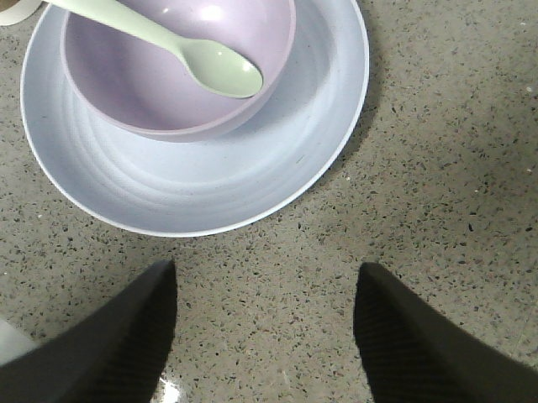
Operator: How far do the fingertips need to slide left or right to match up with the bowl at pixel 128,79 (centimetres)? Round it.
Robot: 9 cm to the left
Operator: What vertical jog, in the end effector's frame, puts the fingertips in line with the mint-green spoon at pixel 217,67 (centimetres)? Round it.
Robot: 5 cm up
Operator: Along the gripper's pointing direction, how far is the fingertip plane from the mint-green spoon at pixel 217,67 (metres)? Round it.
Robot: about 0.18 m
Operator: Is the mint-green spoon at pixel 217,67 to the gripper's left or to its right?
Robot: left
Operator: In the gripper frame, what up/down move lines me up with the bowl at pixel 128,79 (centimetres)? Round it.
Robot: 4 cm up
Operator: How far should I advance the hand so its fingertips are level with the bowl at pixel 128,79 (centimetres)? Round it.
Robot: about 18 cm
